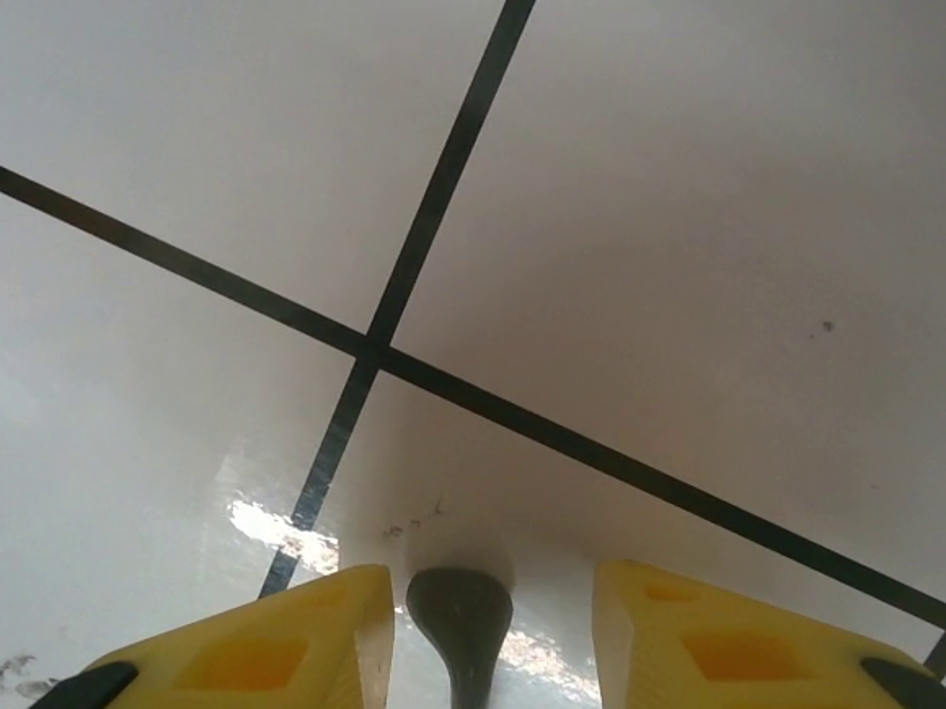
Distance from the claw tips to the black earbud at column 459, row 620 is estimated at 0.9 cm.
